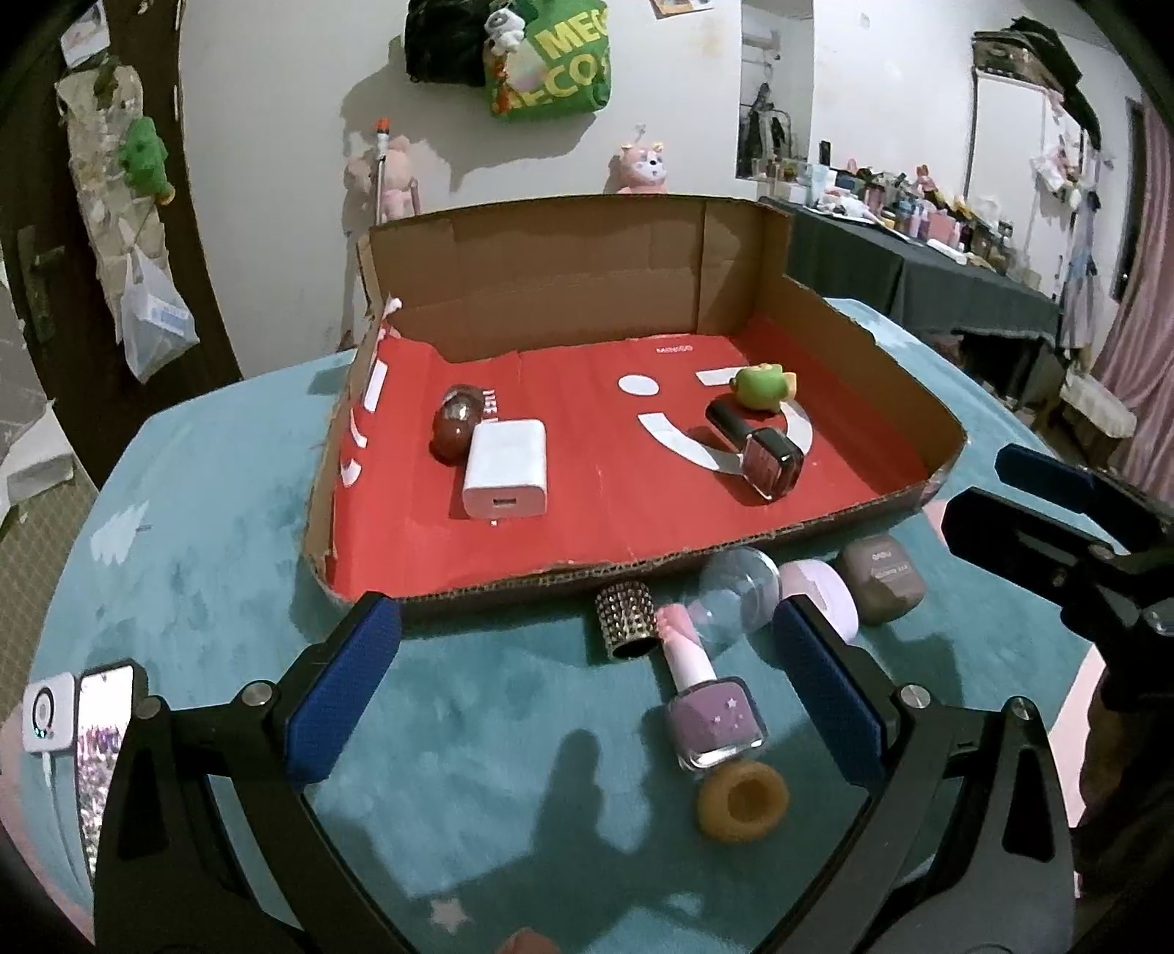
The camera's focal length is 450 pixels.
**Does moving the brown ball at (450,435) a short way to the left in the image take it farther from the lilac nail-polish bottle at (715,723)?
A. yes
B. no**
A. yes

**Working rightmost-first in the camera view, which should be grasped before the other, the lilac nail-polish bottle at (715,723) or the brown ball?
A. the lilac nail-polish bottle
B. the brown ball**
A. the lilac nail-polish bottle

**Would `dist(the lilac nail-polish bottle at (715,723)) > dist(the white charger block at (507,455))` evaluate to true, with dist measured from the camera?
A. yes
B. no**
B. no

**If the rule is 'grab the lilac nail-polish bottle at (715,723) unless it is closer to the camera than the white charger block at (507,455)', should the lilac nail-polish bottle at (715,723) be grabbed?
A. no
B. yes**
A. no

